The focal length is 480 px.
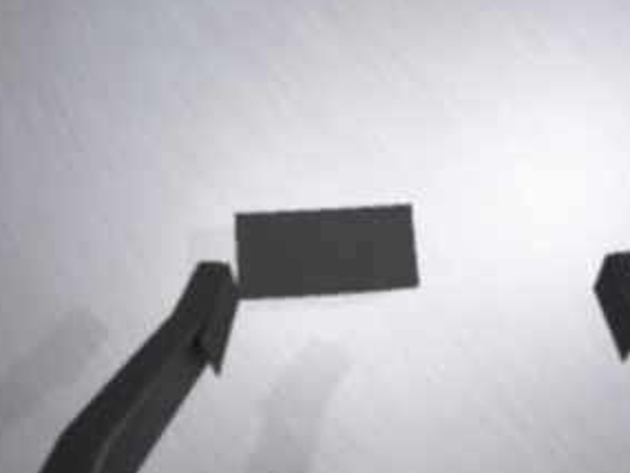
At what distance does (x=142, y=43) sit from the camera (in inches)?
9.07

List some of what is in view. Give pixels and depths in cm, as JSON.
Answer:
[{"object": "block", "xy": [326, 250], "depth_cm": 19.3}]

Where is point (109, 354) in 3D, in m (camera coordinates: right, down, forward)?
(-0.100, 0.060, 0.216)

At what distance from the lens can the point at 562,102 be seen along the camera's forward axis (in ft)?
0.760

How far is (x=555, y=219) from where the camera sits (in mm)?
226

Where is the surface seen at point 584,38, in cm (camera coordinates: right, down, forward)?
(16.1, -11.5, 23.6)

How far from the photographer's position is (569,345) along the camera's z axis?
0.220 m

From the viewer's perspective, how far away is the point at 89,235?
8.70 inches

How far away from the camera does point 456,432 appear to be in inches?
8.49

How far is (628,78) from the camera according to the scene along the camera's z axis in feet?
0.769

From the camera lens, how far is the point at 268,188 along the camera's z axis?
22.5 centimetres
